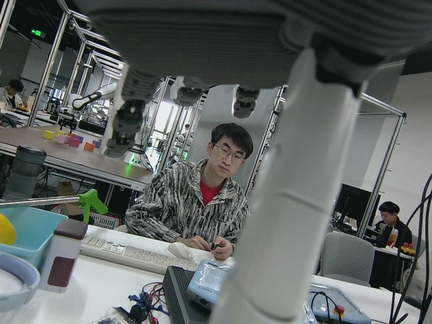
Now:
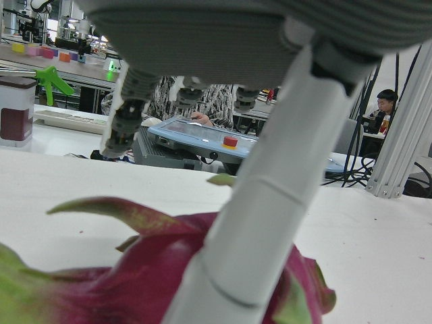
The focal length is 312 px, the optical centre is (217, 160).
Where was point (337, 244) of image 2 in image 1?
out of view
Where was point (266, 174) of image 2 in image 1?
moved
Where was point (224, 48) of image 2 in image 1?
on the gripper
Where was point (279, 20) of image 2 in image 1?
on the gripper
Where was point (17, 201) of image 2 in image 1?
out of view
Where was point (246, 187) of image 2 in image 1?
moved
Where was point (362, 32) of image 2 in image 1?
on the gripper
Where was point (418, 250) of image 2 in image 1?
out of view
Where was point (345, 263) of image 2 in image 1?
out of view
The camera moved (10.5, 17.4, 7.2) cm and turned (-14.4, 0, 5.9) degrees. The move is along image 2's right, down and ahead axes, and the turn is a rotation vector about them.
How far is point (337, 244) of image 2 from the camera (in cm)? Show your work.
Same point in image 1: out of view, so can't triangulate
Depth ≈ 34.0 cm
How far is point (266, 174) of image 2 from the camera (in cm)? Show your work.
Same point in image 1: it moved, so can't triangulate
Depth ≈ 6.5 cm
